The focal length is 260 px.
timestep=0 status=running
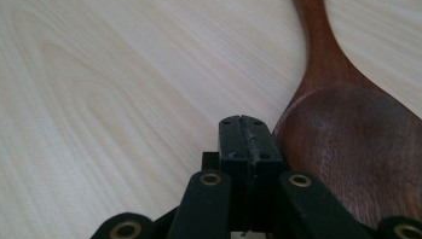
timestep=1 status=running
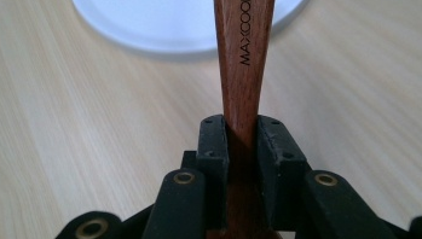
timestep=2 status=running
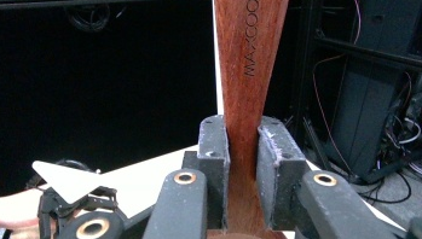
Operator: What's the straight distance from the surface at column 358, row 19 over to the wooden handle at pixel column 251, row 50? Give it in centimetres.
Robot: 127.6 cm
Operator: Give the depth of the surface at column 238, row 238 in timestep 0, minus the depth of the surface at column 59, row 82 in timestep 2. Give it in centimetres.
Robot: -84.5 cm
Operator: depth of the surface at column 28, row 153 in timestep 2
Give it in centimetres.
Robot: 98.4 cm
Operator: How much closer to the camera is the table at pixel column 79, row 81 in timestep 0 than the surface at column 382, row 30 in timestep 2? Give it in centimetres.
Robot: 90.4 cm
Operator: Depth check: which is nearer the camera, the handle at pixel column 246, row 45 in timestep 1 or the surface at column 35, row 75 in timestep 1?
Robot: the handle at pixel column 246, row 45 in timestep 1
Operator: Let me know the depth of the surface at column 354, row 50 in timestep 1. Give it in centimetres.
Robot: 17.6 cm
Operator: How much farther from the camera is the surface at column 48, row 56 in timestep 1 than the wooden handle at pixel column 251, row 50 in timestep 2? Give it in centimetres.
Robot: 11.9 cm
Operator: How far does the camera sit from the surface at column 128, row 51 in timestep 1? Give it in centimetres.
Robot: 19.1 cm
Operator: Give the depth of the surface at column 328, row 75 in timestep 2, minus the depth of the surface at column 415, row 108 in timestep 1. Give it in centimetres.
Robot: 111.4 cm
